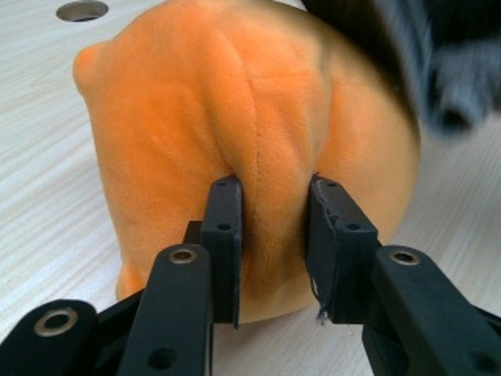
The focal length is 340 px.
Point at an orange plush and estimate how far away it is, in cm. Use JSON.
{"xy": [229, 90], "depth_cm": 8.8}
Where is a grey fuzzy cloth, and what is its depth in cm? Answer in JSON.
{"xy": [478, 55], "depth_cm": 11.6}
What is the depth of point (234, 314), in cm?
7.5
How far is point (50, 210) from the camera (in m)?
0.184
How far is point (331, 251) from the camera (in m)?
0.073
